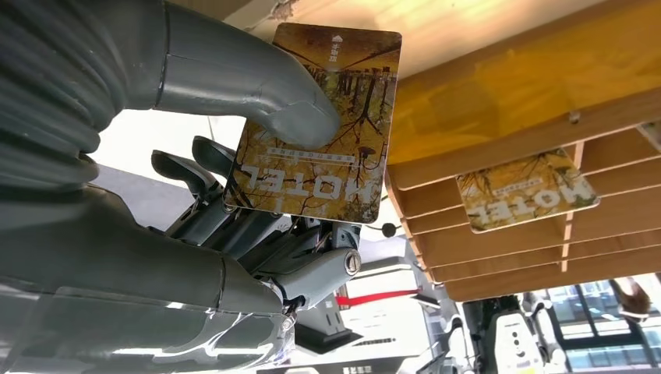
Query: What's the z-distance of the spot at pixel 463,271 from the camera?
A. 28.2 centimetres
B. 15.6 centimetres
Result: A
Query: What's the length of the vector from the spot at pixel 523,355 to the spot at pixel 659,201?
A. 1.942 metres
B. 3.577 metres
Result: A
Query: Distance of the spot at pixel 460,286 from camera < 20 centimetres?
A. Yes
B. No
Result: B
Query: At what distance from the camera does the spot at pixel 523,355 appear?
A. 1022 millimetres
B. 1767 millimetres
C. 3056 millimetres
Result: B
